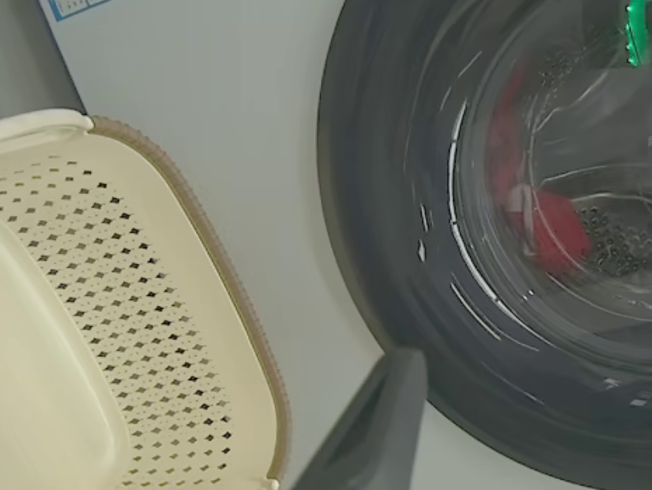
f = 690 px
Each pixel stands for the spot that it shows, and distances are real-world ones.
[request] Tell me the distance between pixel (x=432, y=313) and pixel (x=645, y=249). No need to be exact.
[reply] 17 cm
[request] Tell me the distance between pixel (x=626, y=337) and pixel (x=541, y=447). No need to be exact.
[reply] 11 cm
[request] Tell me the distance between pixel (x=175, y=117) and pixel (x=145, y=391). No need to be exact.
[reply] 20 cm
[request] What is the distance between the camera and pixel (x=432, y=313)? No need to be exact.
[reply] 48 cm
